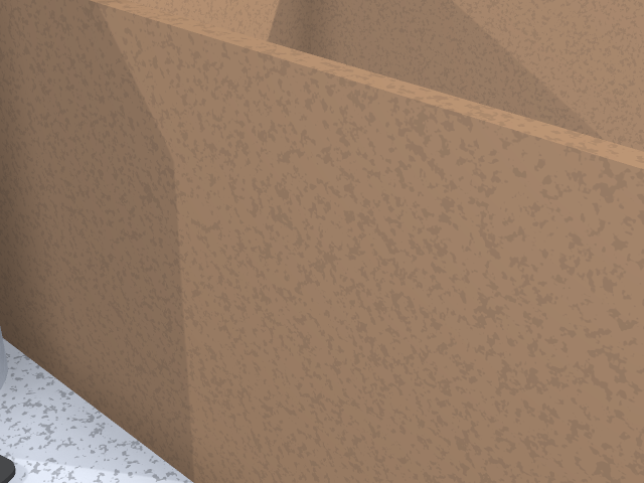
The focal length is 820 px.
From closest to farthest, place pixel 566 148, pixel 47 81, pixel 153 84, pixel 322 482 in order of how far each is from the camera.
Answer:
pixel 566 148
pixel 153 84
pixel 322 482
pixel 47 81

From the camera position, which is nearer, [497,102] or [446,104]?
[446,104]

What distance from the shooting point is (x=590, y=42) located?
592 mm

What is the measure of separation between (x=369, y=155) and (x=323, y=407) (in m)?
0.11

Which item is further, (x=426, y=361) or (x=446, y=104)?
(x=426, y=361)

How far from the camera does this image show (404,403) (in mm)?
274

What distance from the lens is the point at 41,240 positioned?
40.8 cm

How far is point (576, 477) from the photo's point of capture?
0.24 metres

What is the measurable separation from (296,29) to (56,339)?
40.9 cm

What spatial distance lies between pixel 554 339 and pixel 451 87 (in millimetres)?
486

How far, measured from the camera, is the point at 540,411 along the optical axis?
0.777ft

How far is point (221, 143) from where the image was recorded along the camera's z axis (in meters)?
0.29

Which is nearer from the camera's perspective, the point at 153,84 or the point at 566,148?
the point at 566,148

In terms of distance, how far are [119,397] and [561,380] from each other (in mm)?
254

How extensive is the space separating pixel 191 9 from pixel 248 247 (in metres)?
0.40

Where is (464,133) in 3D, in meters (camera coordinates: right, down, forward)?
(0.038, -0.029, 0.219)

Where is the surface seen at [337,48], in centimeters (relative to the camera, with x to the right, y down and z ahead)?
(1.4, -17.5, 74.9)

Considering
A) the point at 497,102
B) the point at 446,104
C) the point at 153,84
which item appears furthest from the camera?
the point at 497,102

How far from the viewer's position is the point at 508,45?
2.083 feet

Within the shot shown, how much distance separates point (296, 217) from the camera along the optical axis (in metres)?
0.28

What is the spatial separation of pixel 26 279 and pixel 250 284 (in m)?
0.18

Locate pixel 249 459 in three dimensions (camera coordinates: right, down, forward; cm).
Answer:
(-3.1, 9.3, 35.3)

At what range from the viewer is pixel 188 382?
1.192ft
